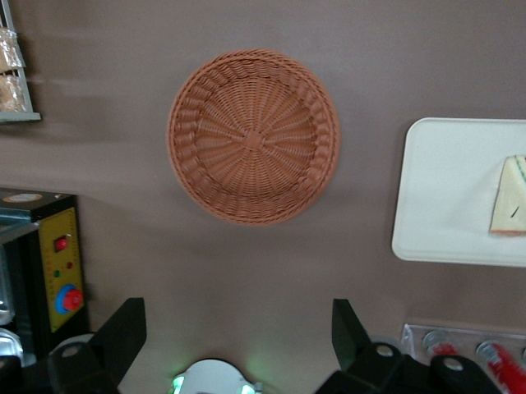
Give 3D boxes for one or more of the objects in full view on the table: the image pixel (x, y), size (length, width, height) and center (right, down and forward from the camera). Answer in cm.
- brown wicker basket: [253, 135], [28.4, 28.2, 5.8], [-1.8, -9.7, 56.2] cm

